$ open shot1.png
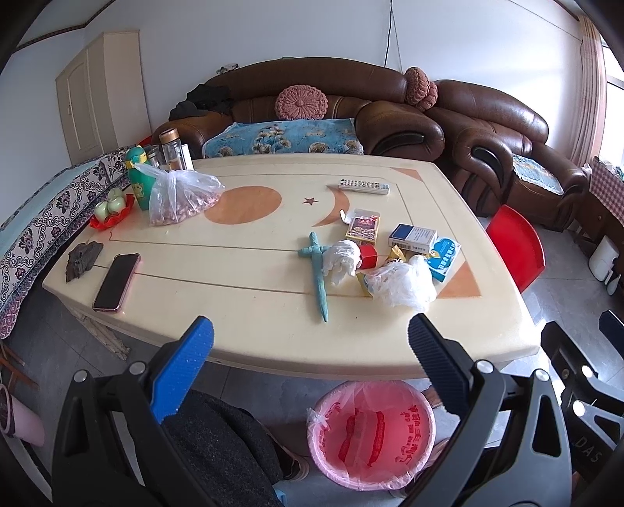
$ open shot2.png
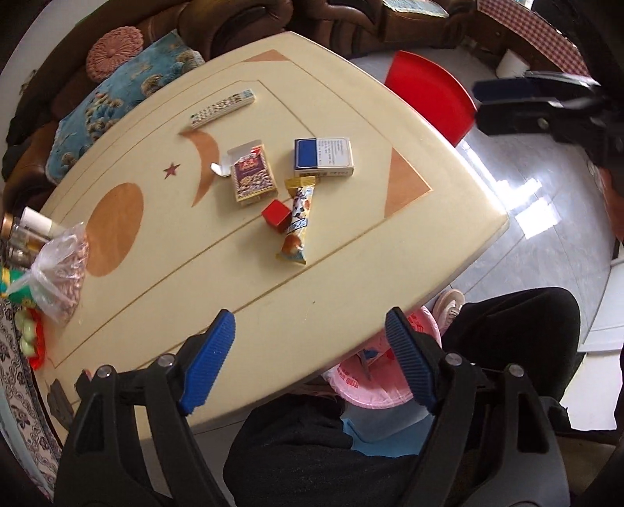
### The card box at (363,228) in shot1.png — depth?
Its depth is about 48.3 cm.

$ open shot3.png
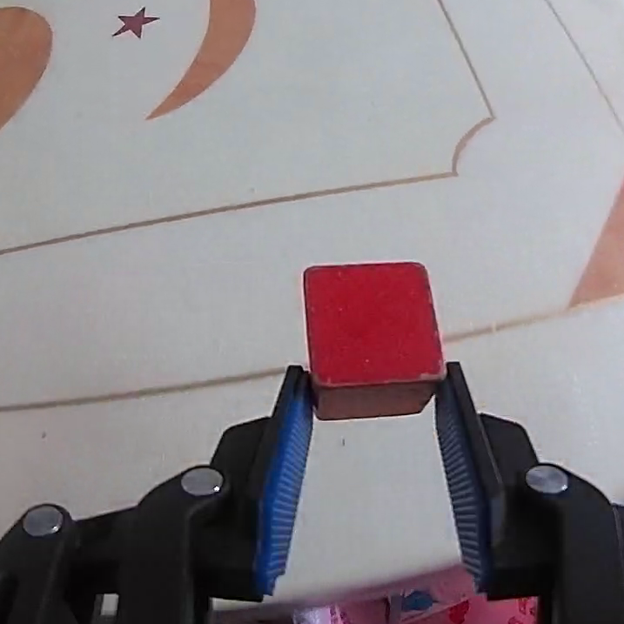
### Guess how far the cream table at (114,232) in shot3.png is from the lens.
About 29.6 cm.

